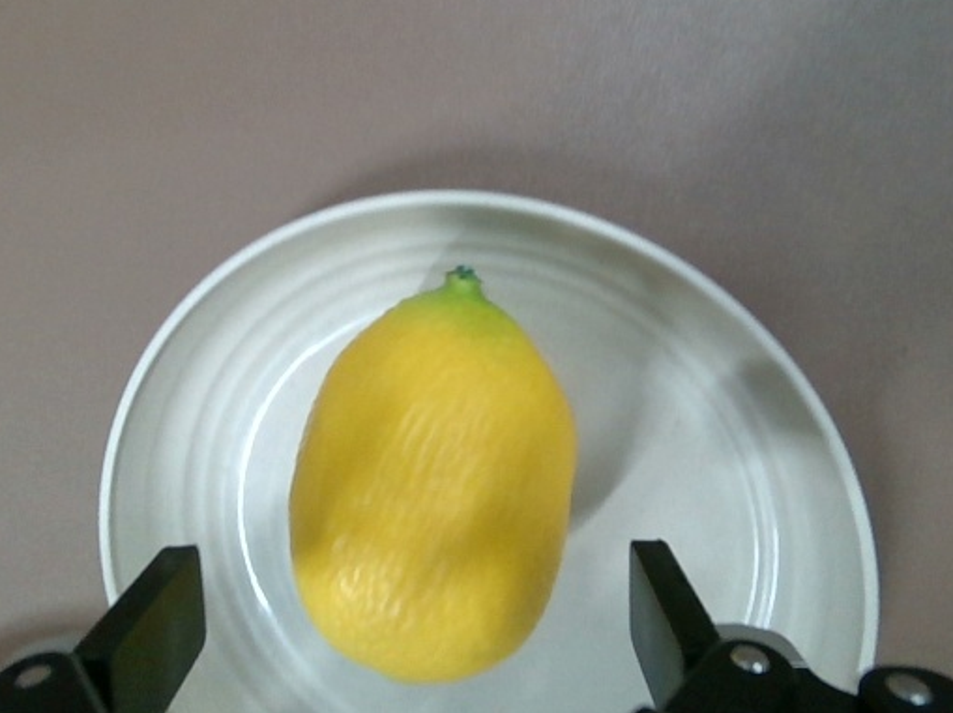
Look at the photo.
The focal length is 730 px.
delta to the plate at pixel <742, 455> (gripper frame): Right: 78 mm / up: 18 mm / forward: 12 mm
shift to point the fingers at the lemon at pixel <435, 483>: Right: 5 mm / up: 26 mm
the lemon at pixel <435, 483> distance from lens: 137 mm
